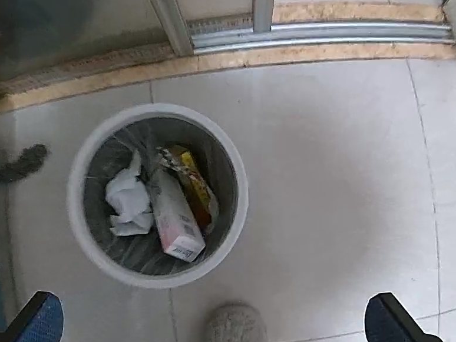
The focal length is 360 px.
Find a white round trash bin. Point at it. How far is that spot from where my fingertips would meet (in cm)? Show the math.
Where the fingertips would meet: at (216, 291), depth: about 12.9 cm
White round trash bin: at (135, 260), depth: about 51.5 cm
Forward = object depth - fingertip depth = 51.5 - 12.9 = 38.6 cm
Right of the fingertips: about -11.6 cm
Down from the fingertips: about 6.4 cm
Straight-line distance = sqrt(forward^2 + right^2 + down^2) = sqrt(38.6^2 + (-11.6)^2 + 6.4^2) = 40.8 cm
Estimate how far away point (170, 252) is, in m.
0.489
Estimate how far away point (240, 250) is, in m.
0.731
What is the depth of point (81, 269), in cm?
75.0
